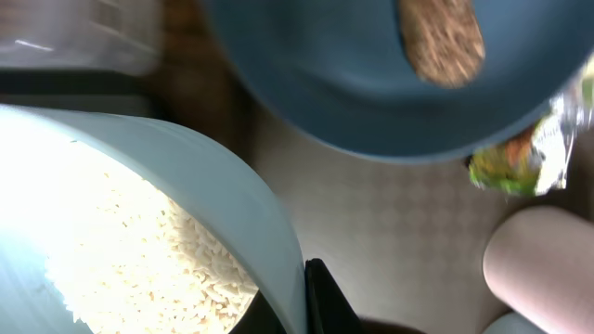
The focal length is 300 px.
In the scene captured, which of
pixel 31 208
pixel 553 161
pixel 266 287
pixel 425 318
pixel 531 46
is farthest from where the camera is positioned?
pixel 425 318

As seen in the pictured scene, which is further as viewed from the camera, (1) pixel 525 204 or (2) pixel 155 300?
(1) pixel 525 204

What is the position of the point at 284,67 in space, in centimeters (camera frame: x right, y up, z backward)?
(-0.9, 5.9, -17.7)

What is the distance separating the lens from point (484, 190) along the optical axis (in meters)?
0.200

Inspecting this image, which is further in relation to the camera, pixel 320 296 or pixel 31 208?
pixel 31 208

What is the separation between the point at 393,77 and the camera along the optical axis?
18.6cm

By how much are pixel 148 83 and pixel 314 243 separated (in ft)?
0.494

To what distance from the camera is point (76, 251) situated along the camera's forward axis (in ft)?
0.336

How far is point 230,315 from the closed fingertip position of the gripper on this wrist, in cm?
2.7

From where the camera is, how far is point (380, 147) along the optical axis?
15.6 cm

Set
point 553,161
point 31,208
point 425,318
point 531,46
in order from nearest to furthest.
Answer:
point 31,208, point 553,161, point 531,46, point 425,318

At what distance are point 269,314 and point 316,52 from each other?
159 millimetres

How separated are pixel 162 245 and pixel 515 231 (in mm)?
208

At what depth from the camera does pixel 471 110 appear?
168 mm

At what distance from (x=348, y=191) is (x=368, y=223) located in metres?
0.026

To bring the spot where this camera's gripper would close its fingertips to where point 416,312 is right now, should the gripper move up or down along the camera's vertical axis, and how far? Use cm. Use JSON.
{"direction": "down", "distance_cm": 7.0}

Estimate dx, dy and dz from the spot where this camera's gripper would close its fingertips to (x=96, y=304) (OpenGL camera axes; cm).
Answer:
(-7.1, -1.5, -1.0)

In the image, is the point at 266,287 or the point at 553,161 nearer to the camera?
the point at 266,287

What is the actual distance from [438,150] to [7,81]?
0.260 m

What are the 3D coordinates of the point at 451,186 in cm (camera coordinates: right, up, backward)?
(10.1, -1.2, -20.0)

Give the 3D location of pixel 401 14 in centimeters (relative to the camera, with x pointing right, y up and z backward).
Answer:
(5.8, 8.8, -17.1)

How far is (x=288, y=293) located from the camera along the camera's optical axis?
0.068 metres

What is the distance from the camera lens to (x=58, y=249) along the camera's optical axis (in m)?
0.102

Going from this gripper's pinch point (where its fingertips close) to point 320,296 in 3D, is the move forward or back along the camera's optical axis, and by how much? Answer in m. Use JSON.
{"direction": "back", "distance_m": 0.028}

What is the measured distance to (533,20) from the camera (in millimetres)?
165

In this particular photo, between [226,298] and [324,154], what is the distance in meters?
0.119

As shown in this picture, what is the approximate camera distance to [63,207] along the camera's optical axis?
98 mm
